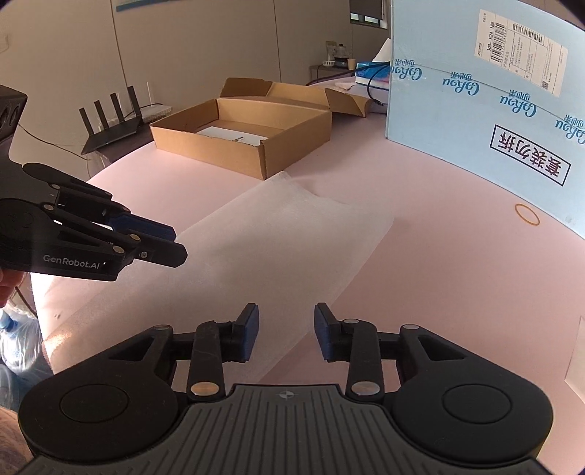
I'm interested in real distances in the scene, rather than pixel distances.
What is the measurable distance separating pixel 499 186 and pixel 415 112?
0.561 ft

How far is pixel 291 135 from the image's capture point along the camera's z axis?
1.083 feet

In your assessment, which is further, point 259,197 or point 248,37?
point 248,37

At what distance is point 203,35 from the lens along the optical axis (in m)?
1.254

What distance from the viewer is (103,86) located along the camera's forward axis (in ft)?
3.292

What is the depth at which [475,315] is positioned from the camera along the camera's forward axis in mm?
173

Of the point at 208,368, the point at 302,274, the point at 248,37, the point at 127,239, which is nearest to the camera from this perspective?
the point at 208,368

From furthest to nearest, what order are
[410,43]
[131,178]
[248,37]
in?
[248,37]
[131,178]
[410,43]

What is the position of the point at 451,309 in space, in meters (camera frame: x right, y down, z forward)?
(0.131, 0.051, 0.181)

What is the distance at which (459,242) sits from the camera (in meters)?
0.233

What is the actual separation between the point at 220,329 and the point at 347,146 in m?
0.375

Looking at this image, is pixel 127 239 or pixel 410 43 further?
pixel 410 43

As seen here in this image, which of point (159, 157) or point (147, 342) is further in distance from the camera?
point (159, 157)

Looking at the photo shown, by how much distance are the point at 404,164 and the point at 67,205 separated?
0.394 meters

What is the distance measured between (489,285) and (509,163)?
0.721 ft

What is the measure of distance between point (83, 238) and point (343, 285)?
182 mm

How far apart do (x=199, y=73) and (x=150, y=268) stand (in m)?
1.627

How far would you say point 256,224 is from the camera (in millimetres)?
268

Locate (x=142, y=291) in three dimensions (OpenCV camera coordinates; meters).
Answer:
(-0.124, 0.041, 0.214)

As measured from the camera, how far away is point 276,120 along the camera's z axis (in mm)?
455

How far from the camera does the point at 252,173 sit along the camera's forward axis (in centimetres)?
33.4

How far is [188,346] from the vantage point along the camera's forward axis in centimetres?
8.4

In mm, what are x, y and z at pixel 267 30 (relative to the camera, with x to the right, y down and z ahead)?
(-126, -1580, 1551)
